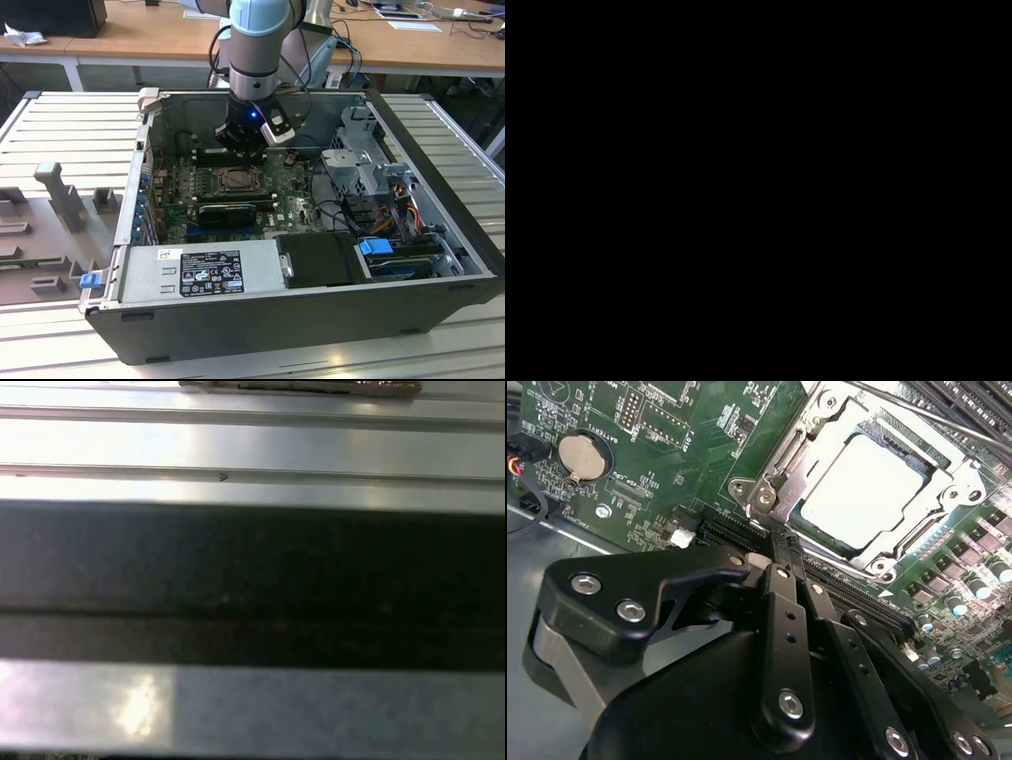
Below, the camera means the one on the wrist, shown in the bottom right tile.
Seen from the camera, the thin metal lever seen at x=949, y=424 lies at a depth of 5.0 in.
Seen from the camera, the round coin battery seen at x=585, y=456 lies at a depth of 5.3 in.
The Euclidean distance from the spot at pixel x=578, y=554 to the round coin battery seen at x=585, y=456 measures 1.9 in.
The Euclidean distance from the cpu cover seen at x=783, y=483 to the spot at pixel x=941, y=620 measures 5.2 in.
